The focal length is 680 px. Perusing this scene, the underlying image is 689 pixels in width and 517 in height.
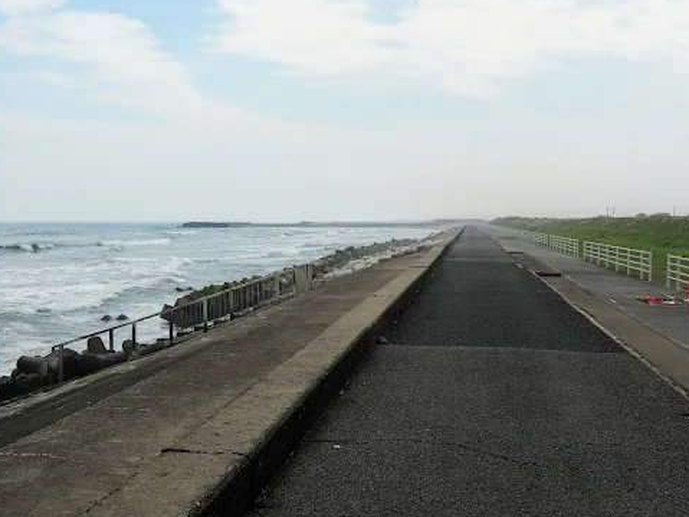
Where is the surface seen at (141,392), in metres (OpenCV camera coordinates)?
(-1.77, 1.17, 6.03)

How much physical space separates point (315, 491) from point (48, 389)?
345 inches

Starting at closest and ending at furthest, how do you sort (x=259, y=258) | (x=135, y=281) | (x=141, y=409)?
(x=141, y=409) < (x=135, y=281) < (x=259, y=258)

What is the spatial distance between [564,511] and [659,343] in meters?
6.65

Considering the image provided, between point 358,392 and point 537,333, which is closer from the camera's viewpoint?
point 358,392

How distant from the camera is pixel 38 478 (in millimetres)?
3778

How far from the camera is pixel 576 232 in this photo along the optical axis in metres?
71.6

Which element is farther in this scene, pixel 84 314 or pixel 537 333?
pixel 84 314

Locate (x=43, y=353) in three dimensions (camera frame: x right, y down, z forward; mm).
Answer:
(-7347, 2322, 16849)

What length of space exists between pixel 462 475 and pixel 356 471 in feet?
2.22

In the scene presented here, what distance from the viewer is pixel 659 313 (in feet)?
44.9

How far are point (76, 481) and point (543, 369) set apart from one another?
17.9 feet

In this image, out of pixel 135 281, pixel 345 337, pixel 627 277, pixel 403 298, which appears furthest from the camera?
pixel 135 281

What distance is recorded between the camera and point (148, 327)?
818 inches

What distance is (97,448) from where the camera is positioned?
432 centimetres

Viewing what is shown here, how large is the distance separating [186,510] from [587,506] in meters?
2.24

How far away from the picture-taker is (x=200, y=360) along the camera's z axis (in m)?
7.60

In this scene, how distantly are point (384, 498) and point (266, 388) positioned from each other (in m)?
2.03

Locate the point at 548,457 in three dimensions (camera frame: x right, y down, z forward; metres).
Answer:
(1.41, 1.37, 4.75)

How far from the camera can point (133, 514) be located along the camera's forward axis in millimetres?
3209

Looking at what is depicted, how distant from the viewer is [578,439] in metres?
5.16

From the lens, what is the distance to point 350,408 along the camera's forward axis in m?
6.06

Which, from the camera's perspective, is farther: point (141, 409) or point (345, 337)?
point (345, 337)
